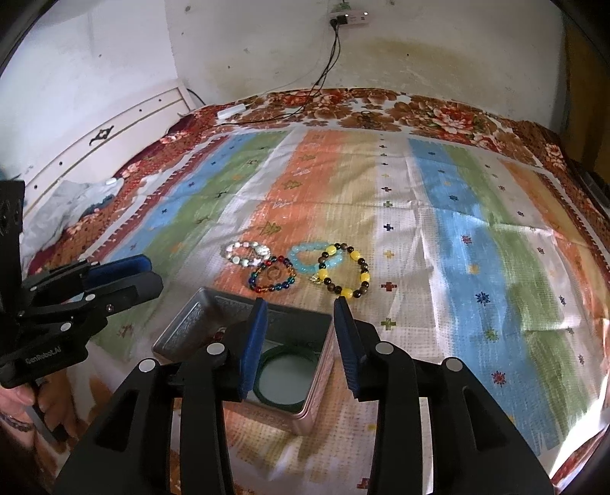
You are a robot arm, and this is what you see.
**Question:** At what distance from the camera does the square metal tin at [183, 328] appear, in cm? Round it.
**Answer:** 20 centimeters.

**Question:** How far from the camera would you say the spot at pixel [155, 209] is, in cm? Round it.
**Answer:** 48 centimeters.

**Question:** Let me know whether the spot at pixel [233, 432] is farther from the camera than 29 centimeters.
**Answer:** No.

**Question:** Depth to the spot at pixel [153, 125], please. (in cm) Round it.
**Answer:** 87 centimeters.

